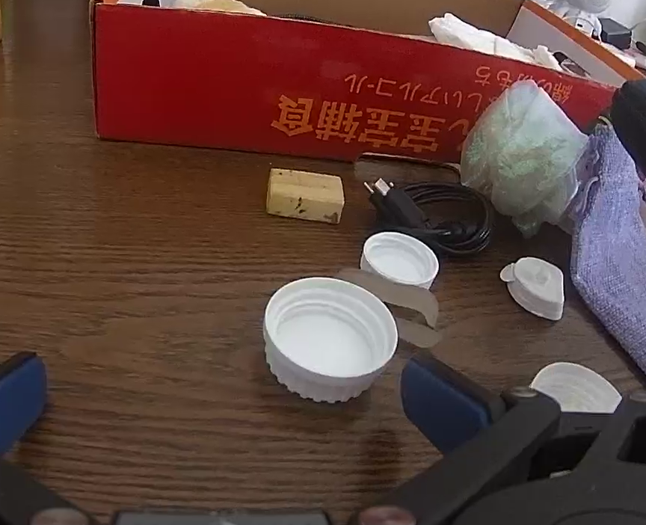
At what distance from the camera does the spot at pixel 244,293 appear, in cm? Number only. 19.3
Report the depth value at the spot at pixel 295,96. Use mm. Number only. 248
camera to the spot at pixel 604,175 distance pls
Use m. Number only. 0.222
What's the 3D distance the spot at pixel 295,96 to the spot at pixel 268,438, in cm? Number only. 15.8
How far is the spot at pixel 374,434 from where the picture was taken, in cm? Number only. 15.9
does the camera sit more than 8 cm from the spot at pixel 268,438 Yes.
